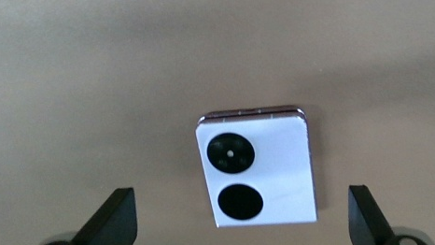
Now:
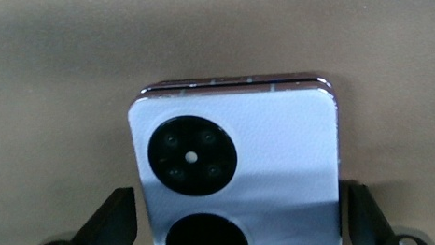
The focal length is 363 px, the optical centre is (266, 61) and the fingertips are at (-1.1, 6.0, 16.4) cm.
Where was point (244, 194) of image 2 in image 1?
[259, 173]
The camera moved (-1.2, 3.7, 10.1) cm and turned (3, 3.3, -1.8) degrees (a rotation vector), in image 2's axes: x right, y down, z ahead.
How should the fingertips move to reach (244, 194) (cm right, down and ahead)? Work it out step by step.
Match in image 1: (259, 173)
Lens distortion: small, but the shift is too small to rely on once the turn is undone
Depth by eye ≈ 12.6 cm
Right of the camera = (x - centre x) × depth / focal length = (244 - 266) × 12.6 / 363 = -0.8 cm
Down from the camera = (y - centre y) × depth / focal length = (194 - 61) × 12.6 / 363 = 4.6 cm
From the fingertips = (right, down, depth) - fingertips = (-0.8, 4.6, 12.6) - (-1.1, 6.0, 16.4) = (0.3, -1.4, -3.8) cm
Is that point where the fingertips would close? maybe
